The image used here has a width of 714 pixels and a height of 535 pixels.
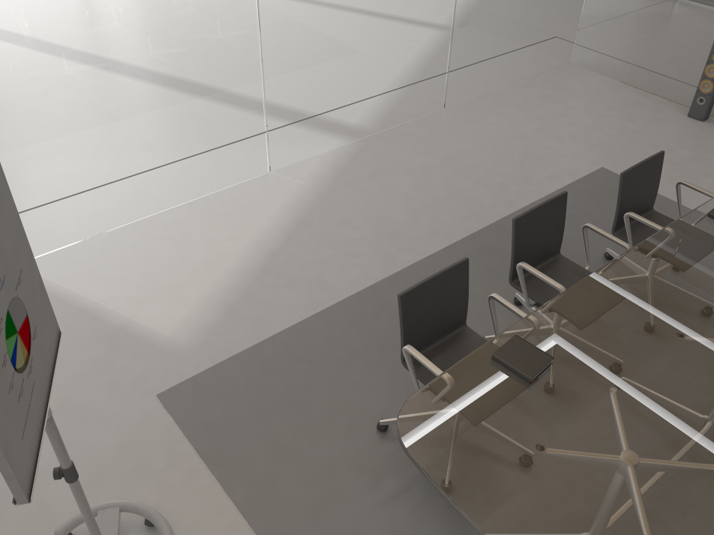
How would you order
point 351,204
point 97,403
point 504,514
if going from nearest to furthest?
point 504,514, point 97,403, point 351,204

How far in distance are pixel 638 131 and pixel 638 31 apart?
1173 mm

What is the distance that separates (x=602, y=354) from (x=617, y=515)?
0.72m

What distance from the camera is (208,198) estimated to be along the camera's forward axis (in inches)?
190

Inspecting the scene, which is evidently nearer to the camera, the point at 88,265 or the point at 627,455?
the point at 627,455

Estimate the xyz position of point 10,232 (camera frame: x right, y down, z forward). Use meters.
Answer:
(-0.98, -0.10, 1.87)

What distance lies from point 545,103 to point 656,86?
3.68 ft

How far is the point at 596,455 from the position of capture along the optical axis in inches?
89.9

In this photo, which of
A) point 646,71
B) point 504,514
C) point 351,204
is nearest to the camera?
point 504,514

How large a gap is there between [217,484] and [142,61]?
255 centimetres

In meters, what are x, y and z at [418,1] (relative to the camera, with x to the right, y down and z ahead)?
(0.49, -2.09, 5.20)

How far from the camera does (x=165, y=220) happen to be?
4.59 m

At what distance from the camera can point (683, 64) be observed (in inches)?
238

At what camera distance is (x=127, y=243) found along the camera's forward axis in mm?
4374

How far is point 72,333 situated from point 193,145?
1544 mm

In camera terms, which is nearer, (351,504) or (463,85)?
(351,504)

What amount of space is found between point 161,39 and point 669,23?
454 centimetres

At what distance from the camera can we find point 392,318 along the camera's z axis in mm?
3850

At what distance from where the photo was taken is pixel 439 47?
220 inches

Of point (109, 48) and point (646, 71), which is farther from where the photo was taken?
point (646, 71)

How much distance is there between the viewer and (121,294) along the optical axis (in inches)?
157

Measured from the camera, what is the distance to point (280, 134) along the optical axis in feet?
16.4

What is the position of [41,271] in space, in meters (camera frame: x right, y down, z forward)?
(-1.96, 0.03, 4.14)
